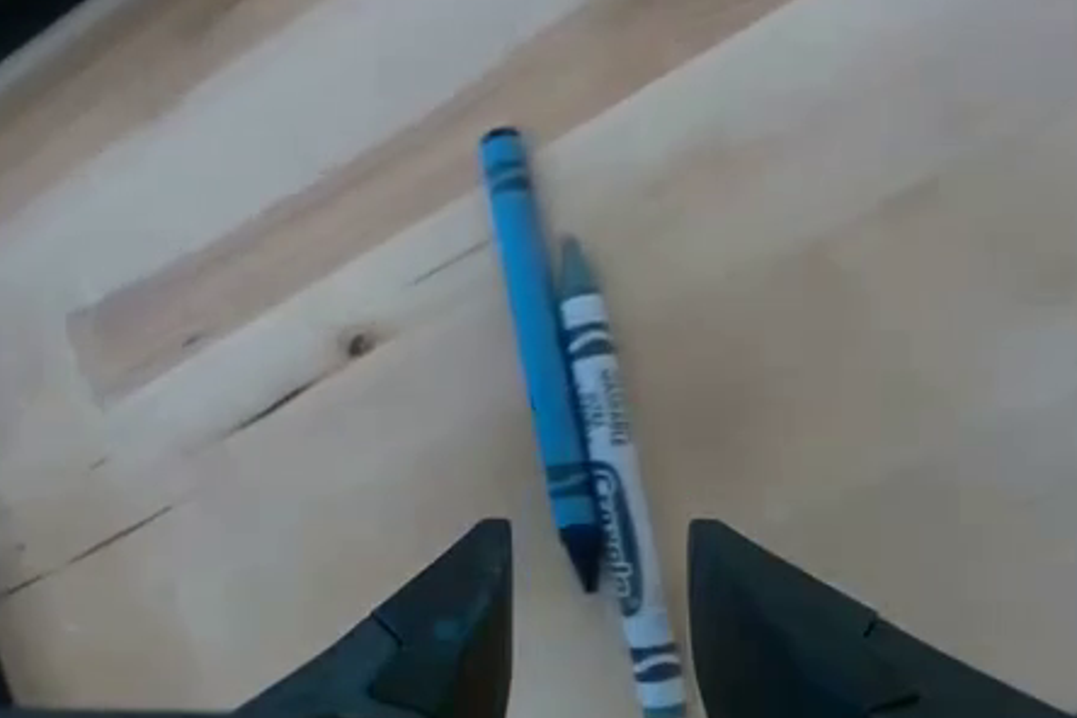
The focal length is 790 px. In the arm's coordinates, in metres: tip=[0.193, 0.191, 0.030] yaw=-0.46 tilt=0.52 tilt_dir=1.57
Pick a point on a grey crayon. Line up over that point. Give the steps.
Grey crayon: pixel (610, 479)
Going straight down, the gripper lands at: (641, 548)
Gap right in the picture ≈ -0.005 m
Gap up in the picture ≈ 0.012 m
Picture right, in the arm's axes = (cos(yaw), sin(yaw)) = (cos(-0.46), sin(-0.46)) = (0.896, -0.444)
Picture up, in the arm's axes = (-sin(yaw), cos(yaw)) = (0.444, 0.896)
Move = gap right × picture right + gap up × picture up = -0.005 × (0.896, -0.444) + 0.012 × (0.444, 0.896) = (0.001, 0.013) m
Goal = tip + move = (0.193, 0.191) + (0.001, 0.013) = (0.194, 0.204) m
Distance to move = √(0.001² + 0.013²) = 0.013 m
Lined up to begin with (within 0.02 m)? 0.013 < 0.02, so yes
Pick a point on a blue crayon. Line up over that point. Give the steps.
Blue crayon: pixel (537, 321)
Going straight down, the gripper lands at: (641, 548)
Gap right in the picture ≈ -0.019 m
Gap up in the picture ≈ 0.042 m
Picture right, in the arm's axes = (cos(yaw), sin(yaw)) = (cos(-0.46), sin(-0.46)) = (0.896, -0.444)
Picture up, in the arm's axes = (-sin(yaw), cos(yaw)) = (0.444, 0.896)
Move = gap right × picture right + gap up × picture up = -0.019 × (0.896, -0.444) + 0.042 × (0.444, 0.896) = (0.002, 0.046) m
Goal = tip + move = (0.193, 0.191) + (0.002, 0.046) = (0.195, 0.237) m
Distance to move = √(0.002² + 0.046²) = 0.046 m
Lined up to begin with (within 0.02 m)? 0.046 ≥ 0.02, so no
